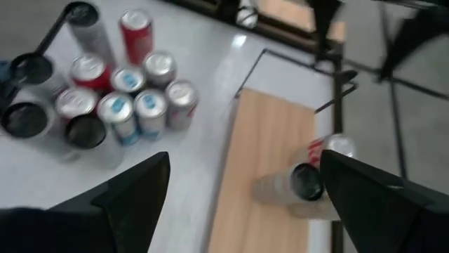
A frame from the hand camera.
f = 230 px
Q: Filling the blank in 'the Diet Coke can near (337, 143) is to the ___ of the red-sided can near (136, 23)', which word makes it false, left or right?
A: left
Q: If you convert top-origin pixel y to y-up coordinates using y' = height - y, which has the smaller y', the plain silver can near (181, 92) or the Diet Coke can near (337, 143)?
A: the Diet Coke can
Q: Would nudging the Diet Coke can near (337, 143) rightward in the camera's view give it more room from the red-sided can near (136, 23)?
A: yes
